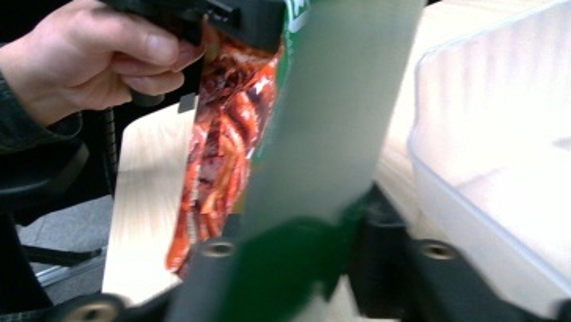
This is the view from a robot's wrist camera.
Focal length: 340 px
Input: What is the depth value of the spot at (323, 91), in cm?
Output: Its depth is about 8.0 cm.
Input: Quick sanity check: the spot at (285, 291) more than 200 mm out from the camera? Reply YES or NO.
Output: NO
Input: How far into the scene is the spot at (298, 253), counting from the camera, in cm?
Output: Close to 8.1 cm.
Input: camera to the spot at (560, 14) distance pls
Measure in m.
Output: 0.189 m.
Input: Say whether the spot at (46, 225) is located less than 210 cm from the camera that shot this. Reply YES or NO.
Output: YES
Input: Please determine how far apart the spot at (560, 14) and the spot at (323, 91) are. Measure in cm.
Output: About 18.6 cm.
